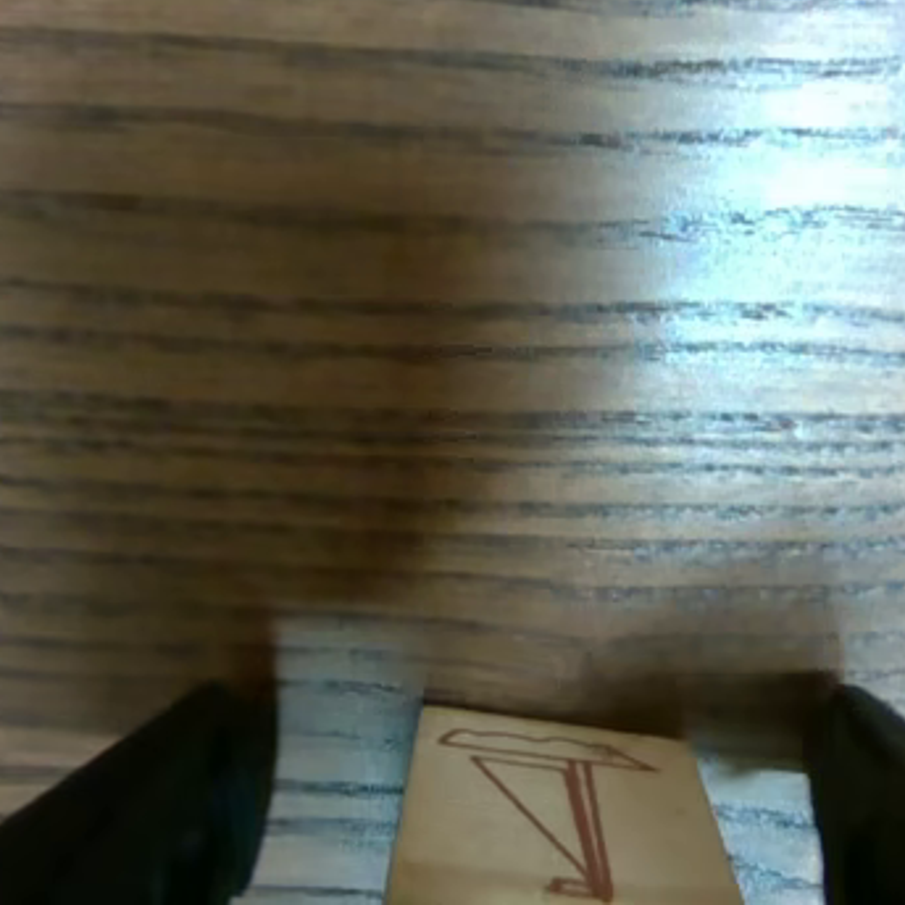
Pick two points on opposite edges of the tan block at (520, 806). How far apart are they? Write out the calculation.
Physical span ≈ 3.1 cm
Opposite edges: (403, 806), (709, 806)
Span in pixels = 709 - 403 = 306 px
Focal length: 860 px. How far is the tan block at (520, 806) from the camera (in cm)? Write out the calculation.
Depth = focal length × physical span / span in pixels = 860 × 3.1 / 306 = 8.7 cm
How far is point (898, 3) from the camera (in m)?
0.08
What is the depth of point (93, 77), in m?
0.08
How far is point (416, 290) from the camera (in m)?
0.09
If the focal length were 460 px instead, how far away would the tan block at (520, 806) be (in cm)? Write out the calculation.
Depth = focal length × physical span / span in pixels = 460 × 3.1 / 306 = 4.7 cm
